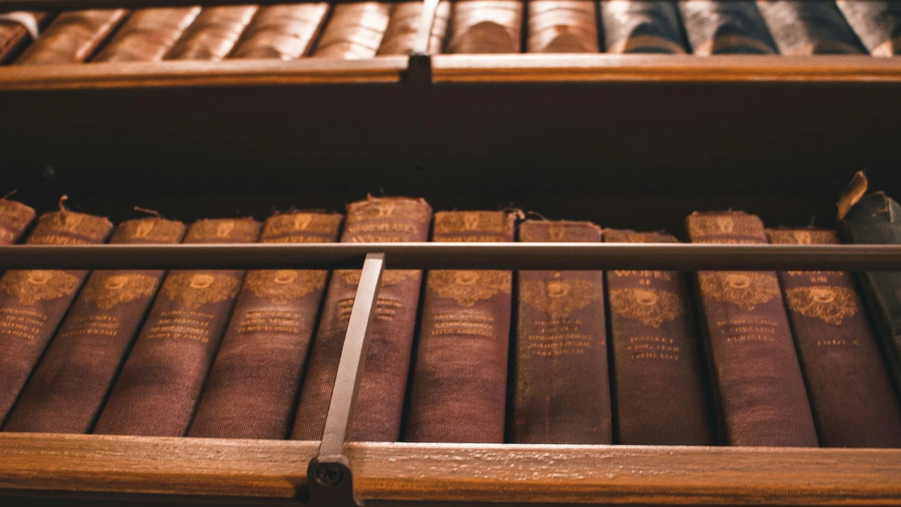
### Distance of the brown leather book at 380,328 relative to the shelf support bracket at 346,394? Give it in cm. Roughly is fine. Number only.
18

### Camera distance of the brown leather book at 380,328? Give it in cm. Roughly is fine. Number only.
67

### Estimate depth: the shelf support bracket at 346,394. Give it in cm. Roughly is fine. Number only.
50

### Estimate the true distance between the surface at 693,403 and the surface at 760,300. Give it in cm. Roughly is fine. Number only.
11

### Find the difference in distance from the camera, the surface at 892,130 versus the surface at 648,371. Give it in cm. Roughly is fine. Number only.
16

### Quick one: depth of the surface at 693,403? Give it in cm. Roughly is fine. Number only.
63

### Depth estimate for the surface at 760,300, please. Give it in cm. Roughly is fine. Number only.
67

